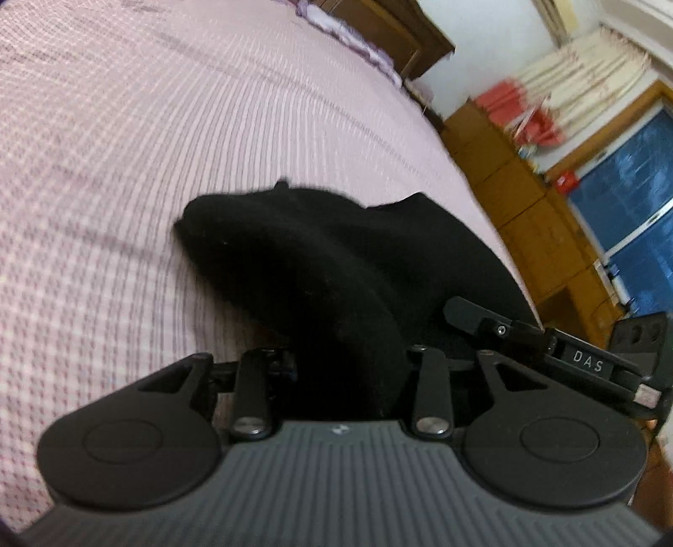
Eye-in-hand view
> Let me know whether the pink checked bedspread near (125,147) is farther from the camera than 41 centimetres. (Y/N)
N
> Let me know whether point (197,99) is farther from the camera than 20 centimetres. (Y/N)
Y
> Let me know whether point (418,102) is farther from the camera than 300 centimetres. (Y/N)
N
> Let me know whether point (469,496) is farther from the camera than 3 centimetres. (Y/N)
Y
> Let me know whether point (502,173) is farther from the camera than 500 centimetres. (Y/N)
N
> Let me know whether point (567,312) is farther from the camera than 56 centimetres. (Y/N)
Y
